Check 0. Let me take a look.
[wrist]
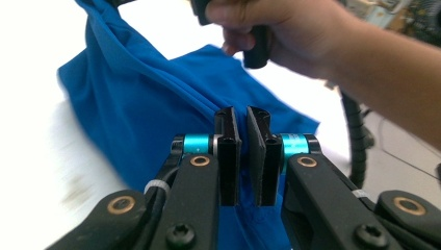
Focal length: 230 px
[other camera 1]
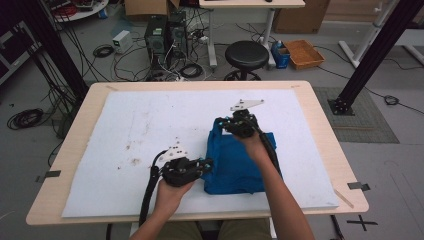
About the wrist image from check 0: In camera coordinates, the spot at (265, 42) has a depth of 19 centimetres.
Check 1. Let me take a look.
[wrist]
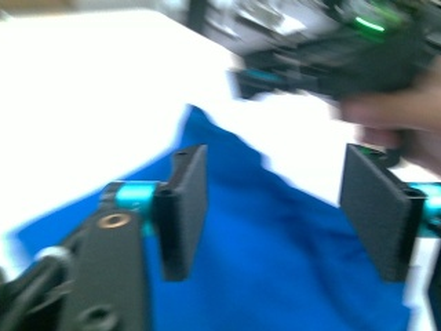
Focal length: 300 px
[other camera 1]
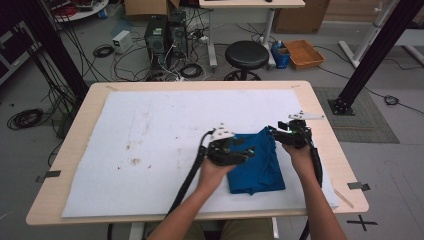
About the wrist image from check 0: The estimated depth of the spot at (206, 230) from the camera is 5 centimetres.
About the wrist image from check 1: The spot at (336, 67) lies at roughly 17 centimetres from the camera.
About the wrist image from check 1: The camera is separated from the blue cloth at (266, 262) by 20 centimetres.
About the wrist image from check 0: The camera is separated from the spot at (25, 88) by 20 centimetres.
